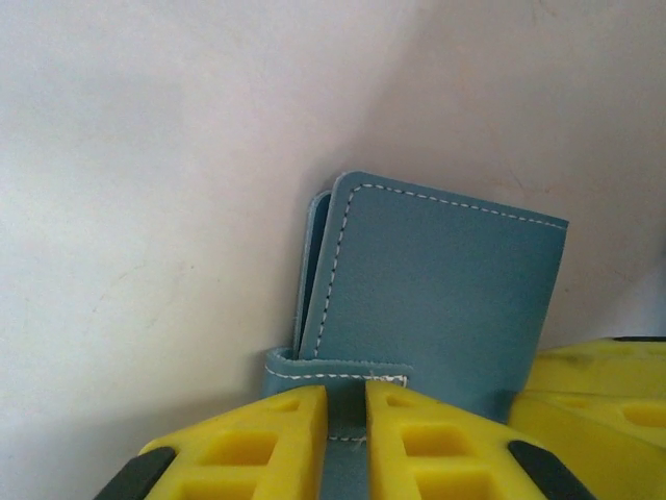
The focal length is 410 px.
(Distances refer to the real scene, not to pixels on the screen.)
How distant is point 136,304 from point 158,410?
2.4 centimetres

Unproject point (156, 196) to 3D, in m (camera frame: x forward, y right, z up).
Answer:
(0.073, -0.032, 0.010)

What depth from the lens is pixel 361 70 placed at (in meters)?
0.09

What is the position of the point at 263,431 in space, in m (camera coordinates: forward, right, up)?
(0.071, -0.012, -0.032)

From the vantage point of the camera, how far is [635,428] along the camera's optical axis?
0.253ft

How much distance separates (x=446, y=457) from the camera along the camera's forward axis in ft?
0.20

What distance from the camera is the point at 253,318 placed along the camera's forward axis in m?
0.09

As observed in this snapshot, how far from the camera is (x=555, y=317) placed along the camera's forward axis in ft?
0.47

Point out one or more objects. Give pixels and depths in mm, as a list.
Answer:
- teal wallet [437, 302]: 94 mm

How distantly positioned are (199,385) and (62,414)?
0.96 inches

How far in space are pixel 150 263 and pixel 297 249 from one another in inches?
1.16

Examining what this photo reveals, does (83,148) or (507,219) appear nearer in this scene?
(83,148)

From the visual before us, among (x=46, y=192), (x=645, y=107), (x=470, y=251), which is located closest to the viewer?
(x=46, y=192)

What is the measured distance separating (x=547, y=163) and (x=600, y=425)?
2.98 inches

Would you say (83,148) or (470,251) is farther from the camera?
(470,251)

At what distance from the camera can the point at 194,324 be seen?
0.08 metres

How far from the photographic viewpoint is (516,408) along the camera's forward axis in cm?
9.8

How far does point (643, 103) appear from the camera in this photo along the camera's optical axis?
13.9 cm
